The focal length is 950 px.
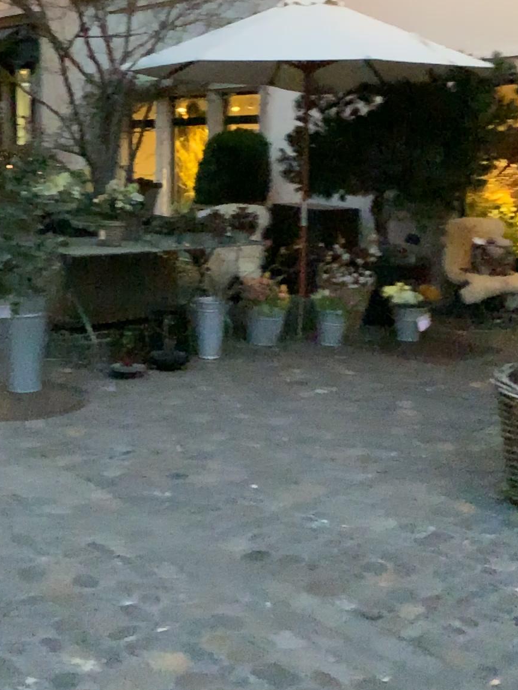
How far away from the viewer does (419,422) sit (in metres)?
4.90

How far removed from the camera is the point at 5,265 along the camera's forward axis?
465 cm

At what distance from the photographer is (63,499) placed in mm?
3656

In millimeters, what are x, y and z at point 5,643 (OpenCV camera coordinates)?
(-680, 796, 2572)

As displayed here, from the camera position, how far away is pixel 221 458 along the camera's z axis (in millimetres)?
4227

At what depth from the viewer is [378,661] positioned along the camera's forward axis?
266cm

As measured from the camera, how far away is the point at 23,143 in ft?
15.9

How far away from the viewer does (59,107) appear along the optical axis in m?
4.71

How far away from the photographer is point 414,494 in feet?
12.9

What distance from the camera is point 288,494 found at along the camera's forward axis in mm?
3854

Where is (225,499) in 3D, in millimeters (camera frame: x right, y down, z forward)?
(-132, 604, 3777)

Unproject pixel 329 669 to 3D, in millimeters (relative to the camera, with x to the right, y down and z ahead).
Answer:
(186, 862, 2583)
